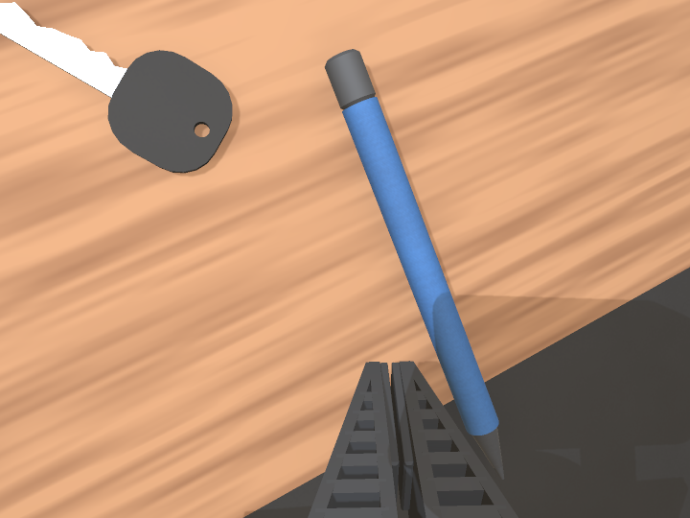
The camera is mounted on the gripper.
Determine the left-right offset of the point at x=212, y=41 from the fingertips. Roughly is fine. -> Left 0.05 m.
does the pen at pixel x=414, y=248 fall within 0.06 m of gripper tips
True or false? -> True.
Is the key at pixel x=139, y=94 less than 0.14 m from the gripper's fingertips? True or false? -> True.
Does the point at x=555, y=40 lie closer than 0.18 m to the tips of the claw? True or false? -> True.
